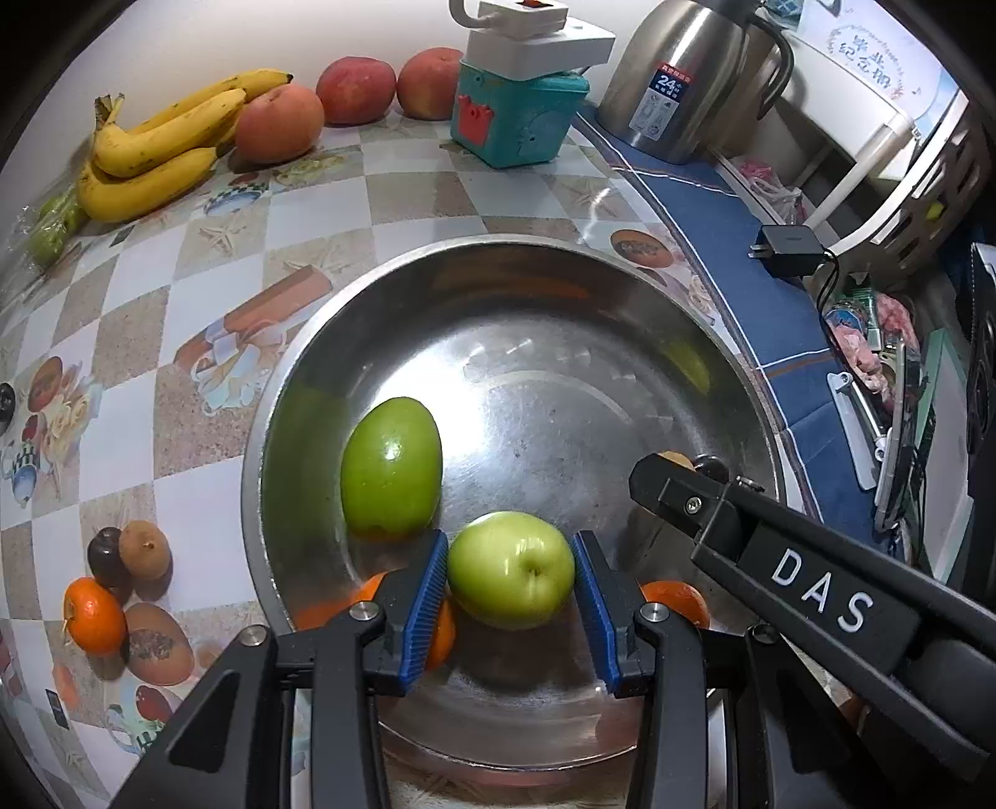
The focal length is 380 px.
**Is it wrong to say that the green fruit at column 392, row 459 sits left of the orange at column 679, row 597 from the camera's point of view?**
No.

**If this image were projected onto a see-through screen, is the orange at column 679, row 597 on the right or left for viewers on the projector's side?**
Right.

